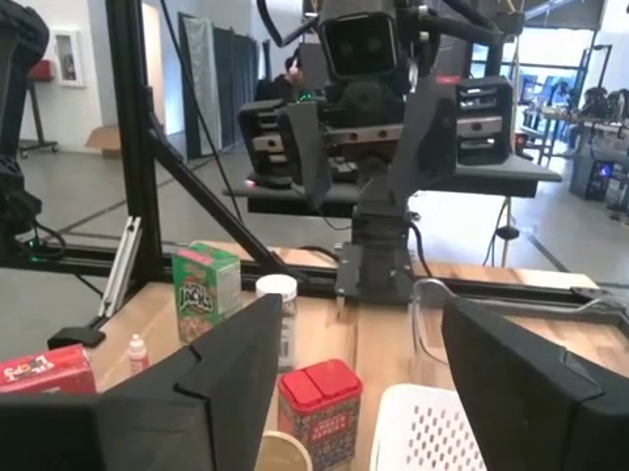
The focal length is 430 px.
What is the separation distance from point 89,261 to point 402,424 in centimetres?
58.2

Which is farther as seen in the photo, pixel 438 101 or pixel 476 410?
pixel 438 101

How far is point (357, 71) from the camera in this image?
28.7 cm

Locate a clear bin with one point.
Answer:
(570, 332)

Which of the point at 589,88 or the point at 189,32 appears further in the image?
the point at 189,32

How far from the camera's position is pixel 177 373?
0.215 ft

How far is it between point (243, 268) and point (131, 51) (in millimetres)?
349

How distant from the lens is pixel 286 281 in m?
0.473

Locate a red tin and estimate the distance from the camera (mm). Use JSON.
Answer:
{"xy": [317, 408], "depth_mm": 337}

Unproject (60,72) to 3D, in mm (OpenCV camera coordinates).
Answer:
(-2940, -1896, 5024)

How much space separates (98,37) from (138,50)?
529.7 centimetres

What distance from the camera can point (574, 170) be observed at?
4.667m

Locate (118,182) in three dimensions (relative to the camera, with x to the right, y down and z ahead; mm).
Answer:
(-1989, -540, 4394)

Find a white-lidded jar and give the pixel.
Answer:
(287,325)

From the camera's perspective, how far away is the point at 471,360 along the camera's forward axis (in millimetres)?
87

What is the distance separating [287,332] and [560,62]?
5381mm

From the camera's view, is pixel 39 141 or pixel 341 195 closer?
pixel 341 195

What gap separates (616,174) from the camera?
4.288m

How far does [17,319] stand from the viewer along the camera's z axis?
206.3cm

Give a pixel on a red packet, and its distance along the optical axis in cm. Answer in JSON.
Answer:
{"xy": [33, 373], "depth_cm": 30.2}

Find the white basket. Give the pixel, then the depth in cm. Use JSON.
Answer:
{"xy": [431, 432], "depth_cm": 35.6}

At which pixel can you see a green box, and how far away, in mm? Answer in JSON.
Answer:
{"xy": [205, 297], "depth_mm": 494}

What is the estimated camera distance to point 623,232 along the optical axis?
12.166 feet
